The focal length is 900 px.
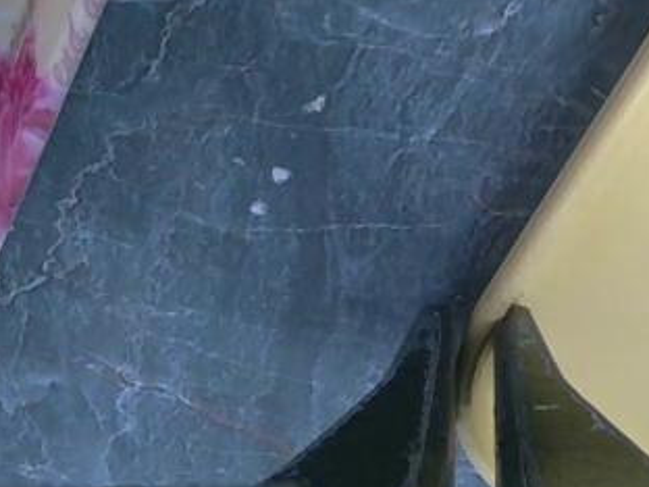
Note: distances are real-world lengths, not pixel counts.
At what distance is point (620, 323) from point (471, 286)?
2.7cm

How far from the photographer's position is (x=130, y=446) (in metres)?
0.180

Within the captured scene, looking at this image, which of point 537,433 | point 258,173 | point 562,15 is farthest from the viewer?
point 258,173

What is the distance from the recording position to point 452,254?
0.478 ft

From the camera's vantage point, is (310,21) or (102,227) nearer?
(310,21)

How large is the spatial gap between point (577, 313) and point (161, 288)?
0.070 m

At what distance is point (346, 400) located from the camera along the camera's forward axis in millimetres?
167

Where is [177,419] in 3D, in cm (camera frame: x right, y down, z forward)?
(-2.6, 3.2, 17.4)

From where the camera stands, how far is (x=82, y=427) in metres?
0.178

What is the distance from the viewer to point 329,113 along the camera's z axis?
0.441 ft

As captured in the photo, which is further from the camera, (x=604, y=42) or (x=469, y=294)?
(x=469, y=294)

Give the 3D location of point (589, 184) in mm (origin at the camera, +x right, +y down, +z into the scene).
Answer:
(41, -9, 134)

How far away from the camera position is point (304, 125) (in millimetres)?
136

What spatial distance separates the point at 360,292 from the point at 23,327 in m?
0.059

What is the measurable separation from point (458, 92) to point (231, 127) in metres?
0.034

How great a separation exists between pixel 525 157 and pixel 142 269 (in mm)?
66

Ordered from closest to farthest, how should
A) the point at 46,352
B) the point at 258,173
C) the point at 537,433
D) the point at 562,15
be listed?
1. the point at 537,433
2. the point at 562,15
3. the point at 258,173
4. the point at 46,352

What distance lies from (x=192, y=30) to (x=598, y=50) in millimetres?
57

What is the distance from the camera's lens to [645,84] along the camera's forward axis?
12.4 centimetres

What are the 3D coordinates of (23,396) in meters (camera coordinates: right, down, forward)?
(-0.053, 0.027, 0.175)

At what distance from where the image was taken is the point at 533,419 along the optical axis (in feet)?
0.309

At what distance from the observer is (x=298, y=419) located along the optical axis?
171mm
